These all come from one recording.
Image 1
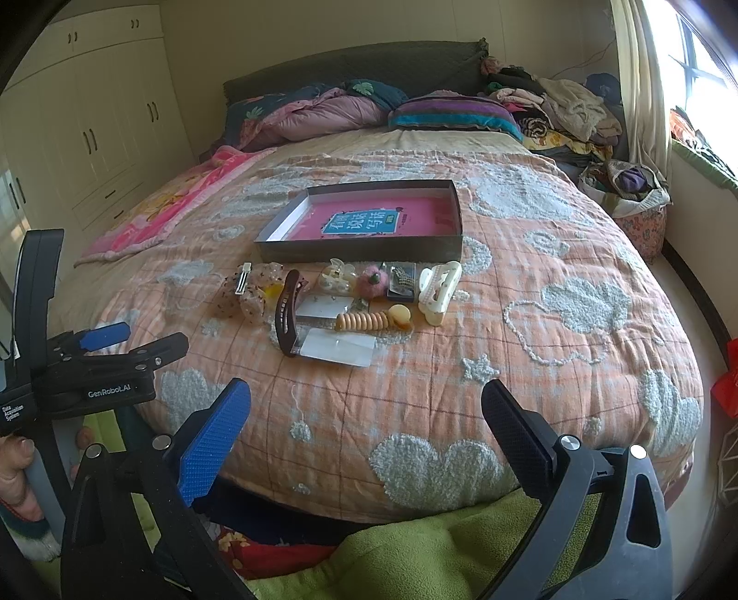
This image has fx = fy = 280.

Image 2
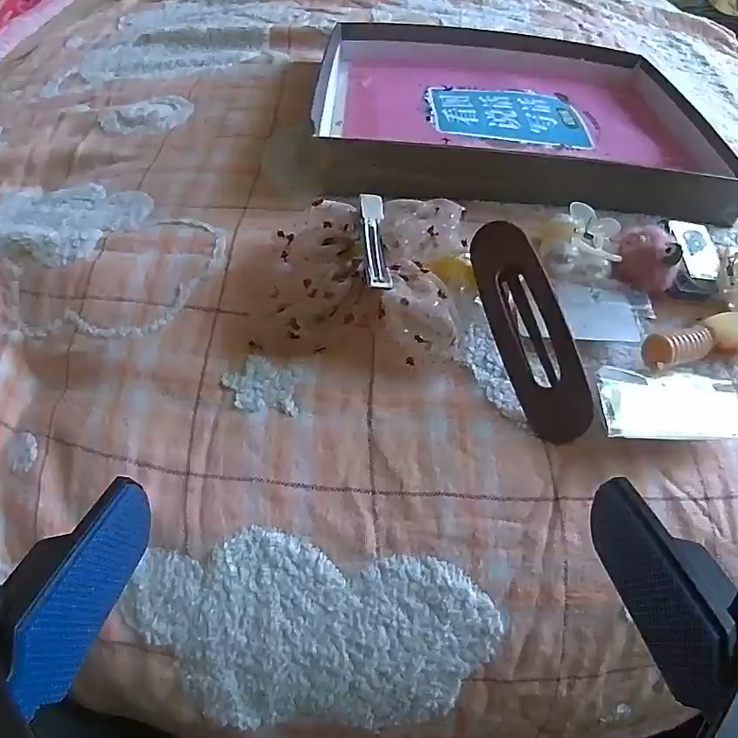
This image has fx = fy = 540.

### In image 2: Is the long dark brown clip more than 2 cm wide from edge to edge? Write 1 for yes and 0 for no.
1

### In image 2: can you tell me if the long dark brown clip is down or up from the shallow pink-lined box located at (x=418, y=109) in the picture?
down

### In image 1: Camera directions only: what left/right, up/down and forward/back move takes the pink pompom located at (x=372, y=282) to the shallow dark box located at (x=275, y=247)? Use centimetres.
left: 14.0 cm, up: 5.9 cm, forward: 7.9 cm

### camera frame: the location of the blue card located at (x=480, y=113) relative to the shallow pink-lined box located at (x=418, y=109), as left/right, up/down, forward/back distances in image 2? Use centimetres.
right: 4.8 cm, down: 0.4 cm, back: 0.7 cm

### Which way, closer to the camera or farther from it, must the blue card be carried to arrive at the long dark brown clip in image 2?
closer

